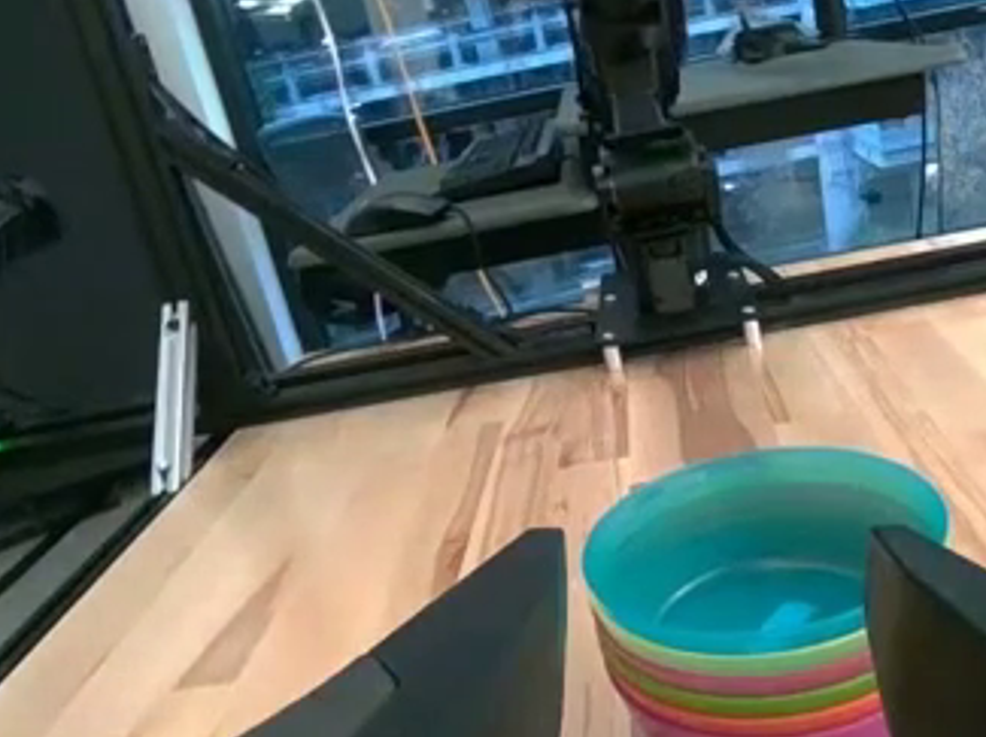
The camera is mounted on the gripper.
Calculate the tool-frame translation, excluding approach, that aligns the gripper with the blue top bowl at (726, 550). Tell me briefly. Shift 23 mm to the right and 122 mm down.
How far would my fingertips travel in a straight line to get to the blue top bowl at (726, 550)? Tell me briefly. The blue top bowl at (726, 550) is 255 mm away.
